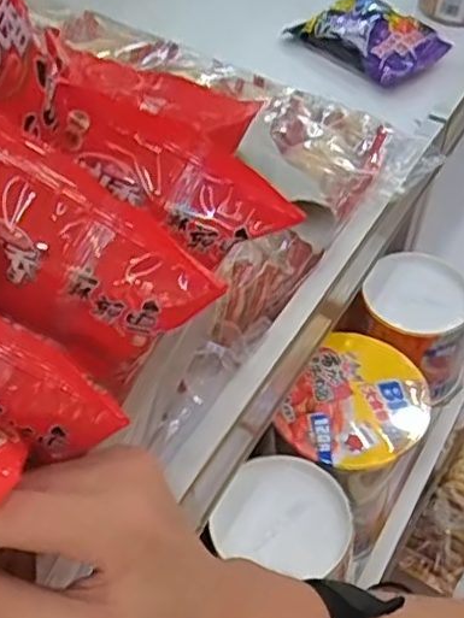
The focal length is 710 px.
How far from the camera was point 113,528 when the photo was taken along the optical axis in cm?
24.2

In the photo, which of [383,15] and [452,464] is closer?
[383,15]

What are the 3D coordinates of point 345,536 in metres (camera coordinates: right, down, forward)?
(0.092, 0.185, 0.553)

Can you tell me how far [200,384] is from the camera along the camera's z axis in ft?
1.641

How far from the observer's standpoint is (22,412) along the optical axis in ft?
0.863

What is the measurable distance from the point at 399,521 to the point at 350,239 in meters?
0.383

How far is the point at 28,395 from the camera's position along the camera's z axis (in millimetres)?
260

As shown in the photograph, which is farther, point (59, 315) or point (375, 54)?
point (375, 54)

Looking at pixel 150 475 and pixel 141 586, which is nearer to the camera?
pixel 141 586

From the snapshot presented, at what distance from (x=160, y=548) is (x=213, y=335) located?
27.5 centimetres

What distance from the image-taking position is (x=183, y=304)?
273 millimetres

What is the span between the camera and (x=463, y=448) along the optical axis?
115.2 cm

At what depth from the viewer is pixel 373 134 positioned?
0.656 metres

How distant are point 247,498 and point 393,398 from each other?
0.527 ft

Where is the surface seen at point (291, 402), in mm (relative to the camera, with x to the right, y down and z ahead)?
(53, 85, 621)

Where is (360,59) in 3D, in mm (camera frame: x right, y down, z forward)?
(149, -280, 840)

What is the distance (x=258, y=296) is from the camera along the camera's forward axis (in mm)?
532

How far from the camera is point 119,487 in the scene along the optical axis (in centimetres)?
25.9

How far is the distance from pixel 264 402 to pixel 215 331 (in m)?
0.129

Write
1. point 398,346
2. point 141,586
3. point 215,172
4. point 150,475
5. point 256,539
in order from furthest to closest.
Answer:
1. point 398,346
2. point 256,539
3. point 215,172
4. point 150,475
5. point 141,586

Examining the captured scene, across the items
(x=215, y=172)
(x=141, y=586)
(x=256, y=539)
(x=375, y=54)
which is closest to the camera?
(x=141, y=586)

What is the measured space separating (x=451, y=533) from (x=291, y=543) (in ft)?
1.797
